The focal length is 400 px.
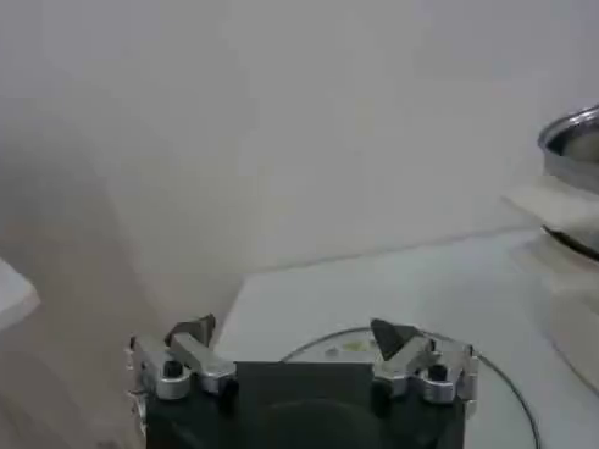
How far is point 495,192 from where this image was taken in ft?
2.167

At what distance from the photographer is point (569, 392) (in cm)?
38.6

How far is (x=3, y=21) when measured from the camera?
65.0 centimetres

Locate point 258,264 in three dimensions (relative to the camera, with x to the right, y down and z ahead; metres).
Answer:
(-0.080, 0.076, 0.765)

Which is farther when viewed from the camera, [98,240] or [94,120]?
[98,240]

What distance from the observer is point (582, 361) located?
14.92 inches

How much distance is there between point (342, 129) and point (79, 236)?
56.3cm

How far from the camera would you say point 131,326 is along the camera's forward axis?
86.8 cm

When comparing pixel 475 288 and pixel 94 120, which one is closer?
pixel 475 288

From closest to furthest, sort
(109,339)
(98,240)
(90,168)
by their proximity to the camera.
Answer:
(90,168)
(98,240)
(109,339)

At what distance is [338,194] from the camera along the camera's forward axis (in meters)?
0.694

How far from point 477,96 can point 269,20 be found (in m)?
0.332

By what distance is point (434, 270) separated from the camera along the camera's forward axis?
0.627m

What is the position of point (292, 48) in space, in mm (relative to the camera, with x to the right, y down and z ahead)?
(-12, -269, 613)

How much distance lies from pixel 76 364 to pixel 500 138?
3.328 feet

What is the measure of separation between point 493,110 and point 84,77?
2.184 feet

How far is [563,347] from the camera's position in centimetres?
41.0

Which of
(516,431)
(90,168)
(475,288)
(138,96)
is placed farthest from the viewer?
(90,168)

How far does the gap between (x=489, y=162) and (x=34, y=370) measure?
1.110 meters

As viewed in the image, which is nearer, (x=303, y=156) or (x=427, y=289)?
(x=427, y=289)

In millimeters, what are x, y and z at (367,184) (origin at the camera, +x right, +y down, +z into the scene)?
(113, -66, 681)

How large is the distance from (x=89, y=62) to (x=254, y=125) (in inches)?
11.85

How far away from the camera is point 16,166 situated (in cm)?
75.0
